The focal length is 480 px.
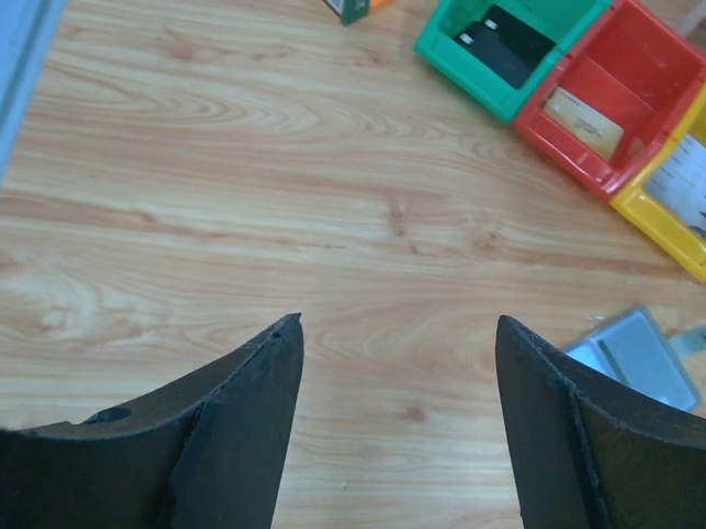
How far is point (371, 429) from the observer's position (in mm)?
373

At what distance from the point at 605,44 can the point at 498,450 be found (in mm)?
437

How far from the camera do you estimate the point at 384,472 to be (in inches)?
14.30

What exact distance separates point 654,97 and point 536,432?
0.537m

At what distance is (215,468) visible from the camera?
3.18 inches

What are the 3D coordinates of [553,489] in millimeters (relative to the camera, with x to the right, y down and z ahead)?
(39, 45, 89)

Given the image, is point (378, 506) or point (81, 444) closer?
point (81, 444)

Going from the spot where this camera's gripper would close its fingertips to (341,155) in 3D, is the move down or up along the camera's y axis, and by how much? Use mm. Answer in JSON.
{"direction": "up", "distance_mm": 120}

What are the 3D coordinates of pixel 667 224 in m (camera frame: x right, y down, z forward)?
(0.293, -0.038, 0.413)

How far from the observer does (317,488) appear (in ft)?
1.167

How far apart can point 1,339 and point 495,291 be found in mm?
387

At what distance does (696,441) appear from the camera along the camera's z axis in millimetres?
54

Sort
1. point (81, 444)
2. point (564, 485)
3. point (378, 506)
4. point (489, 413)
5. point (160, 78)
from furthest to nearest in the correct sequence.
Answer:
point (160, 78) > point (489, 413) > point (378, 506) > point (564, 485) > point (81, 444)

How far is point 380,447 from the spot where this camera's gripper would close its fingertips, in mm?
253

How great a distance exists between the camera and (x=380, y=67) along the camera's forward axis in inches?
19.08

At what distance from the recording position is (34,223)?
15.75 inches

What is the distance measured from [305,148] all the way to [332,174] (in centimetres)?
3.6

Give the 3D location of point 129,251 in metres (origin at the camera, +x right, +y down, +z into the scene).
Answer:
(-0.177, -0.010, 0.400)

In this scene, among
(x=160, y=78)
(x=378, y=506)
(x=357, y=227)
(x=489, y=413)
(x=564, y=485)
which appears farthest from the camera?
(x=160, y=78)

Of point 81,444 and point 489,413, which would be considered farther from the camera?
point 489,413

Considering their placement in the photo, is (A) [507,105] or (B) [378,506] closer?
(B) [378,506]

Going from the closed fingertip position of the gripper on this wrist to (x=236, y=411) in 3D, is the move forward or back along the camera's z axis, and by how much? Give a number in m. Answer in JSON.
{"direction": "back", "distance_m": 0.058}

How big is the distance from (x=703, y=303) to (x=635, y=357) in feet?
0.356

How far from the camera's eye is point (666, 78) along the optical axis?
469mm

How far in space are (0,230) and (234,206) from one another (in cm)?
17.4

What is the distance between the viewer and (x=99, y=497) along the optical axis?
0.183 feet

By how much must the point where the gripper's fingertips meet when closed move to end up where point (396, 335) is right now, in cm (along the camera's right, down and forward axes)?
(2.3, 4.1, 25.0)
